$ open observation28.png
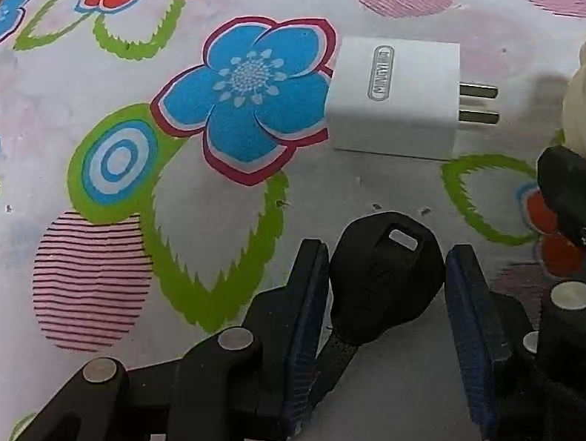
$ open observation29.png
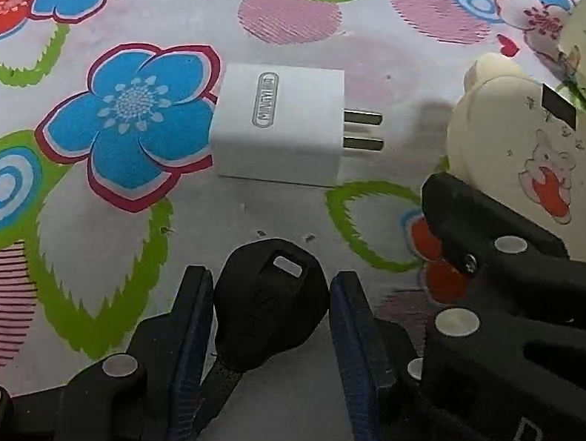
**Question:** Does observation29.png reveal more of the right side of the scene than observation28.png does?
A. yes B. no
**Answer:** A

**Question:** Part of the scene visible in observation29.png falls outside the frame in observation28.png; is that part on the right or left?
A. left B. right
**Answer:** B

